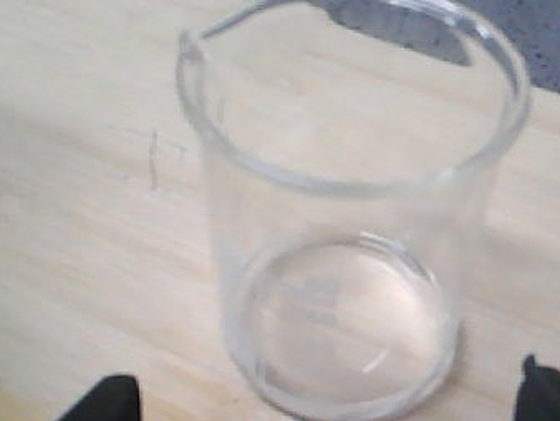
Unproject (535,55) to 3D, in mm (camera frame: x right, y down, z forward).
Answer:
(81, -49, 253)

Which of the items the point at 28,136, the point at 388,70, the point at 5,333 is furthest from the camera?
the point at 388,70

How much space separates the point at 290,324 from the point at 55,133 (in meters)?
0.086

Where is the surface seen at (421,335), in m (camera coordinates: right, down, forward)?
(0.025, 0.022, 0.144)

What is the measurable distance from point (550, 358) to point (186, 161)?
92 millimetres

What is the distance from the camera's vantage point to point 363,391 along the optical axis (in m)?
0.137

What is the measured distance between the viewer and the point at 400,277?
0.147 meters

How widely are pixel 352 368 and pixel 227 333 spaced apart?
0.076ft

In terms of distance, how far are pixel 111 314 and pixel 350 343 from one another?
0.048m

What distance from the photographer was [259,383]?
0.139 m

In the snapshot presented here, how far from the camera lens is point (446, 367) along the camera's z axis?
146 millimetres

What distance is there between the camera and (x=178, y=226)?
17.5 cm

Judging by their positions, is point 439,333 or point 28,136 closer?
point 439,333

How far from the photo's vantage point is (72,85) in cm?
21.0

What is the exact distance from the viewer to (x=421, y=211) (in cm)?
14.0

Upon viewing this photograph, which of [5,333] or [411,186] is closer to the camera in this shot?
[411,186]

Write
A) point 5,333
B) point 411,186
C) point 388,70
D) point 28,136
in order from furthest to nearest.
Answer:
point 388,70 → point 28,136 → point 5,333 → point 411,186

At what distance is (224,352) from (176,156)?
5.7 cm

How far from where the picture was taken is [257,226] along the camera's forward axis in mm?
136

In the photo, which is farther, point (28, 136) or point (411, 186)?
point (28, 136)

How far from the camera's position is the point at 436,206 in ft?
0.461

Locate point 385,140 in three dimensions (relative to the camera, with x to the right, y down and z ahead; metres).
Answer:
(0.026, -0.017, 0.197)

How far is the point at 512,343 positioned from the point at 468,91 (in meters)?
0.080
